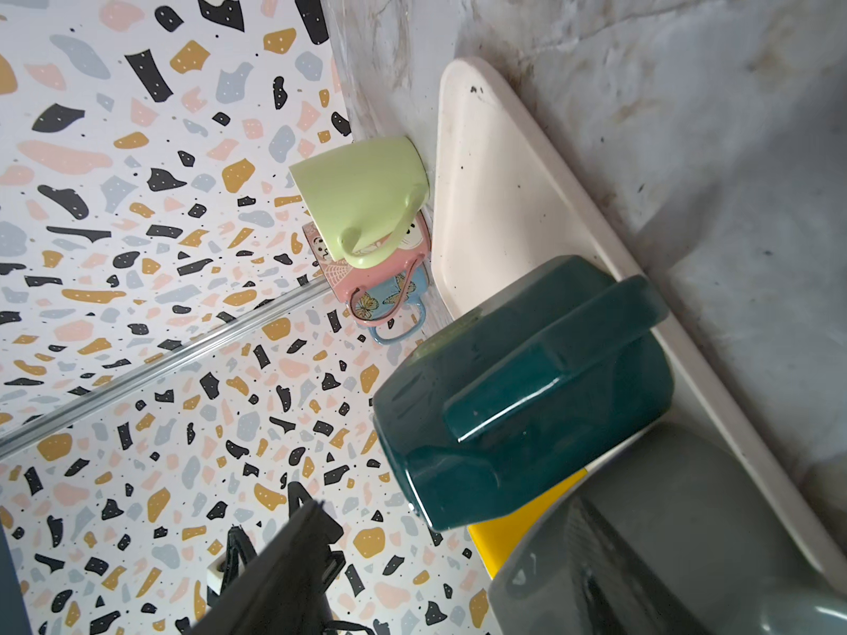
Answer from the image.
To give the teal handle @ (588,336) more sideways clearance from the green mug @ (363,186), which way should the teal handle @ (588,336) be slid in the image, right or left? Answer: right
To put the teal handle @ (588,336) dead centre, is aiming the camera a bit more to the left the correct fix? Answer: no
